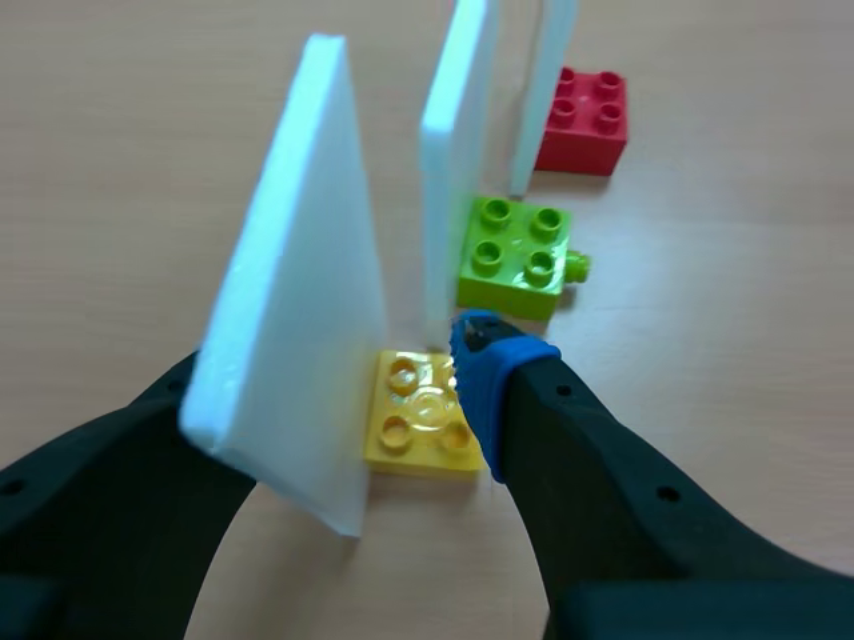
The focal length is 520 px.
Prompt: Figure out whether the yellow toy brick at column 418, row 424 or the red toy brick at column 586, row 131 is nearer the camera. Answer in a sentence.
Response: It looks like the yellow toy brick is nearer.

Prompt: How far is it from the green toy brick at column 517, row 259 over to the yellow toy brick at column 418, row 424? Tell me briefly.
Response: About 2.4 inches.

